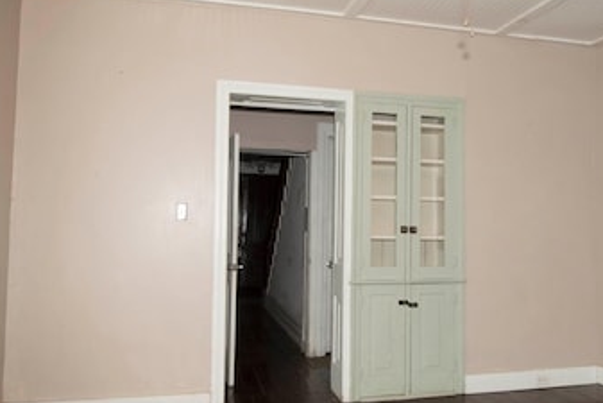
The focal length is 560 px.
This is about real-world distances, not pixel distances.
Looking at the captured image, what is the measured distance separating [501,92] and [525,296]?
5.85ft

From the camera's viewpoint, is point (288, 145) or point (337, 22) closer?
point (337, 22)

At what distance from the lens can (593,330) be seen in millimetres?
4727

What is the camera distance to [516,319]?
4.60m

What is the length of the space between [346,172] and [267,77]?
0.95m

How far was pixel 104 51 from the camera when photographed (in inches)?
163

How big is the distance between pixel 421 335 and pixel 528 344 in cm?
101

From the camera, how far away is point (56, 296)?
4038mm

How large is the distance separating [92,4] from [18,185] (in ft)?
4.47

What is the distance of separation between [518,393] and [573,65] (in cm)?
293

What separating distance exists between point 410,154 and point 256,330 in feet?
12.5

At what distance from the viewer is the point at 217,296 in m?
4.20

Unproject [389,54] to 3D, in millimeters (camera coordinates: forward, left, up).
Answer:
(4492, -732, 1207)

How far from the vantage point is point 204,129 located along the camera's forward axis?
4.24 meters

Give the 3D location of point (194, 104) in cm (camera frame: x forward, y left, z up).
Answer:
(424, 77, 72)

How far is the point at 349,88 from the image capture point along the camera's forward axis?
4.42 m

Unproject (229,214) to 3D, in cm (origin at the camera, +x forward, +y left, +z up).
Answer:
(444, 54, -9)

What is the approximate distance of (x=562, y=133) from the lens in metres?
4.77

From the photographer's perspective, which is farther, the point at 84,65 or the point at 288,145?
the point at 288,145

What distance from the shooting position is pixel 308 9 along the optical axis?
4291 mm

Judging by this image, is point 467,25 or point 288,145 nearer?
point 467,25
